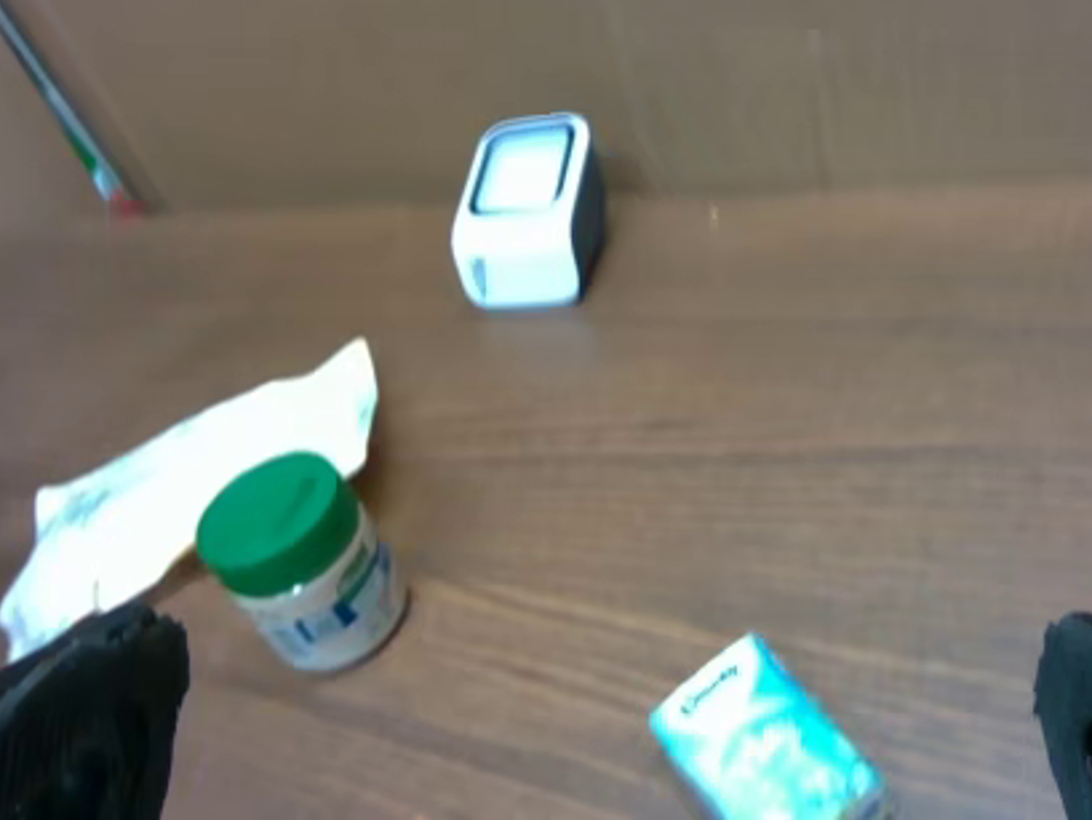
<question>Would swinging the camera left bring the green-lidded jar closer to the middle of the image?
(a) yes
(b) no</question>
<answer>a</answer>
<question>If someone pokes the right side of the teal packet at x=762, y=754 from the camera's perspective, does it slide closer or farther with respect to the green-lidded jar?
(a) closer
(b) farther</question>
<answer>a</answer>
<question>With y measured upward from the image's bottom edge, is the y of the green-lidded jar less than the y of the teal packet at x=762, y=754?
(a) yes
(b) no</question>
<answer>b</answer>
<question>If the photo is trimmed a little at a time from the bottom, which of the teal packet at x=762, y=754 or the green-lidded jar gets cut off first?
(a) the teal packet
(b) the green-lidded jar</question>
<answer>a</answer>
<question>Which edge of the photo, left or right, is the teal packet at x=762, y=754 farther from?
(a) left
(b) right</question>
<answer>a</answer>
